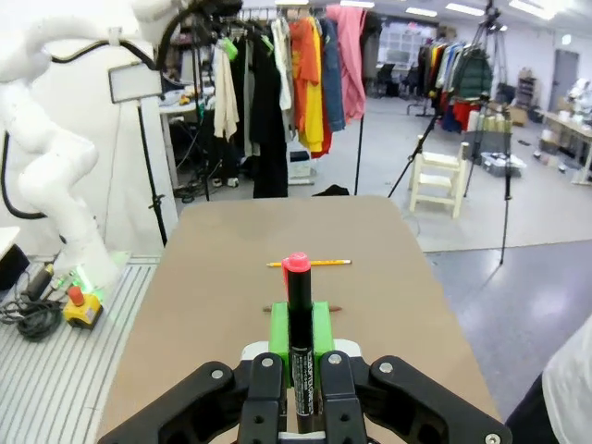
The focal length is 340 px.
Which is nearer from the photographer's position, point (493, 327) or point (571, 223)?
point (493, 327)

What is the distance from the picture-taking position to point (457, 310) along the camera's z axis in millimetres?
1792

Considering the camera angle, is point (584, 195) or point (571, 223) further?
point (584, 195)

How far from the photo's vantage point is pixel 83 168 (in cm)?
71.2

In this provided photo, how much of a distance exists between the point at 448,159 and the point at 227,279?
2.460 meters

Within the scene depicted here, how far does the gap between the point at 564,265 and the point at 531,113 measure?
18.855ft

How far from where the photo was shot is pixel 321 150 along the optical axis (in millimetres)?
1850

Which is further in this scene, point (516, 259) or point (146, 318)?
point (516, 259)

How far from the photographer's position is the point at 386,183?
3.125 m

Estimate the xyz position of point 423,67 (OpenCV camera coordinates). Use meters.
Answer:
(2.228, -2.883, 5.114)

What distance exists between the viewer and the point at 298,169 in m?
3.154

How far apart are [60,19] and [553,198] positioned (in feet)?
13.880

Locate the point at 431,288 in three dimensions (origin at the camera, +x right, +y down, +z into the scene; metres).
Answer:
(0.272, 0.113, 0.632)

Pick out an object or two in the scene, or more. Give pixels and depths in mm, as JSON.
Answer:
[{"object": "pen", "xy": [298, 319], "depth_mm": 122}]

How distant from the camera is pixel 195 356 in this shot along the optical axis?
0.509 metres

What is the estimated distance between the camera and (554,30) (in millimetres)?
4741

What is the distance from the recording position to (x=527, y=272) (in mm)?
2020

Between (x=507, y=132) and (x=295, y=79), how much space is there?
186.9cm
